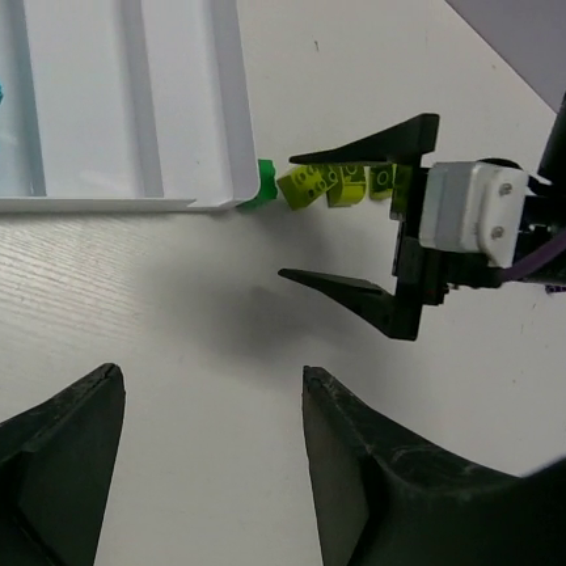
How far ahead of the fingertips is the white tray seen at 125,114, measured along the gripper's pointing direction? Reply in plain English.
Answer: Looking down the gripper's axis, the fingertips are behind the white tray seen at 125,114 by 10.8 inches.
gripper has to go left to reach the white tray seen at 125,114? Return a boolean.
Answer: true
